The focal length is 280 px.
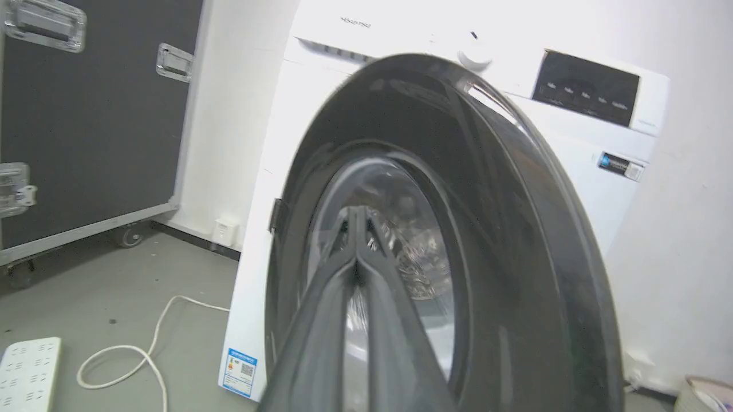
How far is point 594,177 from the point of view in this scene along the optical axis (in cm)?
41.2

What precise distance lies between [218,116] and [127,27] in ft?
1.287

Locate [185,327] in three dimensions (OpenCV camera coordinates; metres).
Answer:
(-0.503, 0.365, 0.783)

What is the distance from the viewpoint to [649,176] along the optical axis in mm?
854

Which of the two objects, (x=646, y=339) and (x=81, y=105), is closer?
(x=81, y=105)

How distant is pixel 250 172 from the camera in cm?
112.5

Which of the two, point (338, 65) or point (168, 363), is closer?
point (338, 65)

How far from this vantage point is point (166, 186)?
110.8 cm

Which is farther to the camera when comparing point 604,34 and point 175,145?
point 175,145

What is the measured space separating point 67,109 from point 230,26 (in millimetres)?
608

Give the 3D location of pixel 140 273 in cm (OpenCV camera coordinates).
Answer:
(-77.2, 25.8, 95.6)

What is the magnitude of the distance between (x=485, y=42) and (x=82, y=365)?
1.056 metres

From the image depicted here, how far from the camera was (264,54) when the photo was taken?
1.029m

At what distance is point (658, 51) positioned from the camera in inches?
26.60

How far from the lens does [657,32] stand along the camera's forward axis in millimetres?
655

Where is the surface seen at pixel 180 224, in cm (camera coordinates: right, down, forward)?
(-79.8, 10.7, 121.6)

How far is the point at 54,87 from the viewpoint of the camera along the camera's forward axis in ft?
2.111

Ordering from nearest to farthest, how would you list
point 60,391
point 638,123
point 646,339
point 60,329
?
point 638,123 → point 60,391 → point 60,329 → point 646,339

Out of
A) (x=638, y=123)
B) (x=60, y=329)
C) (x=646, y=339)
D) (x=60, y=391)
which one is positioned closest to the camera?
(x=638, y=123)

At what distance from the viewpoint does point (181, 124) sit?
108.5 cm

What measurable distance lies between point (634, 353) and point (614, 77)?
1.106 metres

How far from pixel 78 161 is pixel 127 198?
0.730ft

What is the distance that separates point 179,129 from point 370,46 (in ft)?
3.163
